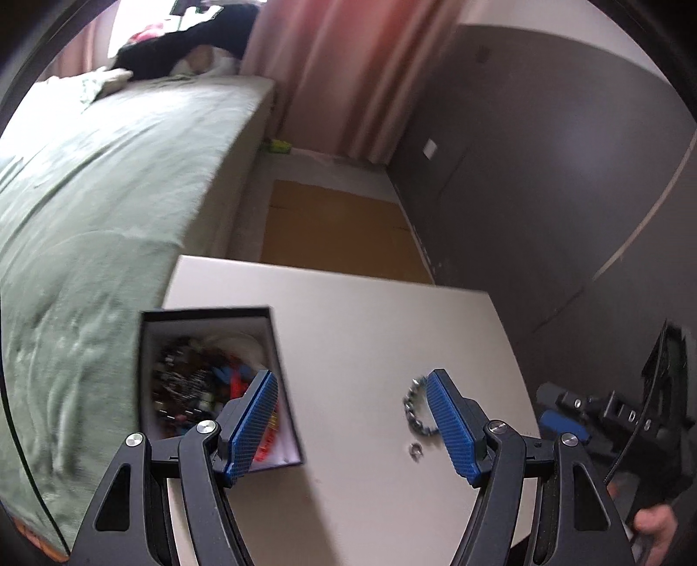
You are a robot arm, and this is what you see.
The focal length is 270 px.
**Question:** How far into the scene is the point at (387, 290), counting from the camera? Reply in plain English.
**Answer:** Looking through the camera, the point at (387, 290) is about 32.8 cm away.

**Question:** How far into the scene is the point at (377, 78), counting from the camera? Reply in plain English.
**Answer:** Looking through the camera, the point at (377, 78) is about 106.1 cm away.

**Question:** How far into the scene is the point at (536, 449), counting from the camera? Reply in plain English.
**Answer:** Looking through the camera, the point at (536, 449) is about 6.2 cm away.

